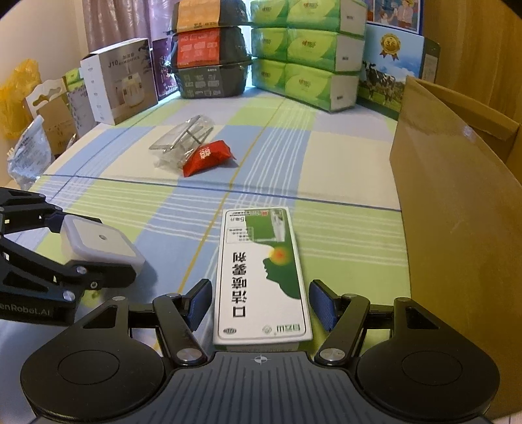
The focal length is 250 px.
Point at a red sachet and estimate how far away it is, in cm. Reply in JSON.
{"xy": [209, 155], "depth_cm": 28.6}
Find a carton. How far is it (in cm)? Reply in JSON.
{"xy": [118, 75], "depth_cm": 39.0}
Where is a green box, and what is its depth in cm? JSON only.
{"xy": [269, 41], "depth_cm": 44.0}
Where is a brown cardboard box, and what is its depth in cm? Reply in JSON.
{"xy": [459, 196], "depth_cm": 11.0}
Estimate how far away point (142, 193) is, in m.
0.27
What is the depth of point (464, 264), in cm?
9.7
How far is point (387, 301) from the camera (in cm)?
16.8
